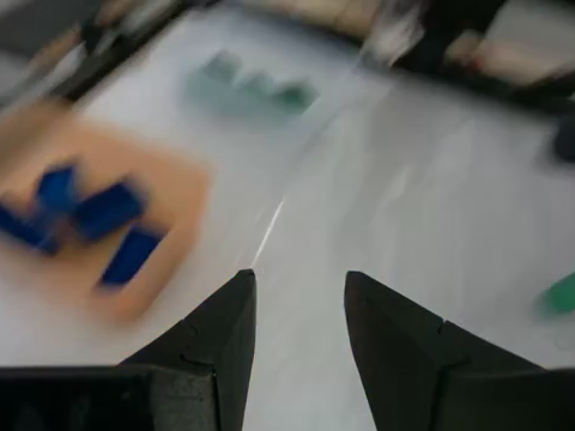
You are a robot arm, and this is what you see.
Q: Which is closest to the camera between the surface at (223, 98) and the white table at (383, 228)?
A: the white table at (383, 228)
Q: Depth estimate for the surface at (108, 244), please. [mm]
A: 315 mm
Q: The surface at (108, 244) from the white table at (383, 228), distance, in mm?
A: 247 mm
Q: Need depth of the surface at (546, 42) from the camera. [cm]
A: 64.3 cm
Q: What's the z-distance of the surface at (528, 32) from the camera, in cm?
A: 65.7 cm
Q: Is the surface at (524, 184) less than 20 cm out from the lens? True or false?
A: false
